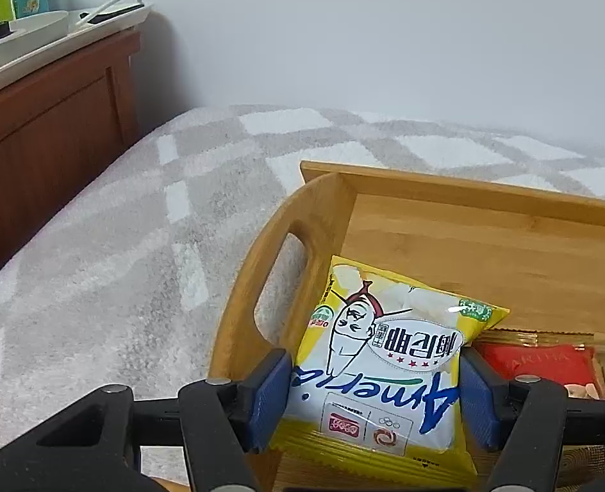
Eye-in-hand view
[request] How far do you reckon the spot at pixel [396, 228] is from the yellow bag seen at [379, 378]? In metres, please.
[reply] 0.173 metres
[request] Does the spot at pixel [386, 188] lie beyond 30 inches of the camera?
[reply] no
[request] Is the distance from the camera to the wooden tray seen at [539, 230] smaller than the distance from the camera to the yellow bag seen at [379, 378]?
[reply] no
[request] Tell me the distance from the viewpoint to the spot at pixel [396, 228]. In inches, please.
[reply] 11.9 inches
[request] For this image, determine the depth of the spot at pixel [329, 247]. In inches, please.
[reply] 11.1 inches
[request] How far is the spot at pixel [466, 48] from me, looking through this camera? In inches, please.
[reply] 18.9 inches
